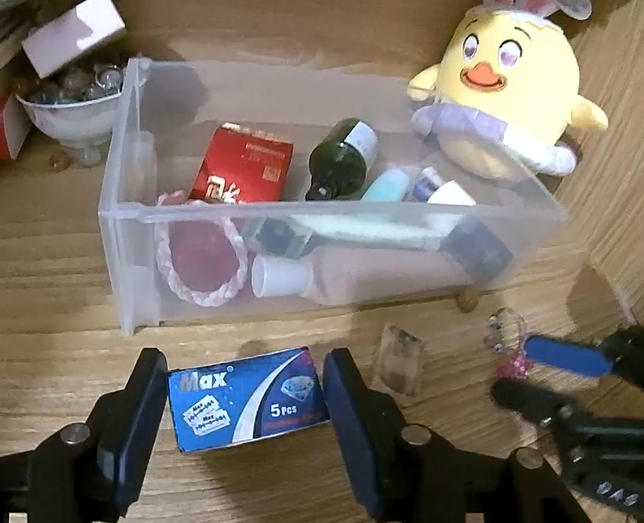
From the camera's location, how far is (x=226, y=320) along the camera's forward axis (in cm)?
19.5

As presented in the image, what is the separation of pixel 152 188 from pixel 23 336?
129mm

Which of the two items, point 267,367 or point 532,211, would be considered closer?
point 267,367

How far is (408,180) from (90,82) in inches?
9.75

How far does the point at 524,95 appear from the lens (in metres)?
0.296

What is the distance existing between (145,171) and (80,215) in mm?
52

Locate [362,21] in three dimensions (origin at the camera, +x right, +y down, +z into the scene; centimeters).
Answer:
(5.1, -23.9, 34.8)

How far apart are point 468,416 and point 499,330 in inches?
2.84

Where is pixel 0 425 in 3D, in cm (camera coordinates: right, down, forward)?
(-13.5, 7.4, 11.9)

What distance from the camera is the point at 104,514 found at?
0.058 metres

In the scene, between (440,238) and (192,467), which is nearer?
(192,467)

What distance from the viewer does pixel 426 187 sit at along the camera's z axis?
28.2 centimetres

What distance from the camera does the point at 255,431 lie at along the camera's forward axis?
10.8cm

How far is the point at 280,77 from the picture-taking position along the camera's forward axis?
260mm

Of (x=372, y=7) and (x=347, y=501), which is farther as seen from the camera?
(x=372, y=7)

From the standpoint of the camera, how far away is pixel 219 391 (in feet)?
0.370

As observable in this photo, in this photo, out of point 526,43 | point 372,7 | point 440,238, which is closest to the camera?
point 440,238

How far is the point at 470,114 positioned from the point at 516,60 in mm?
73

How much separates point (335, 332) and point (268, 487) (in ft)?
0.294

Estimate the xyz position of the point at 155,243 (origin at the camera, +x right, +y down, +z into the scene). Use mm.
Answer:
(-61, -7, 136)

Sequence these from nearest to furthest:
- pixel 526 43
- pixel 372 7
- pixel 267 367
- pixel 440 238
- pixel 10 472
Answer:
1. pixel 10 472
2. pixel 267 367
3. pixel 440 238
4. pixel 526 43
5. pixel 372 7

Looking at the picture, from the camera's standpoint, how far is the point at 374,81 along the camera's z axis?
11.33 inches

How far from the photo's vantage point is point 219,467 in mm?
144
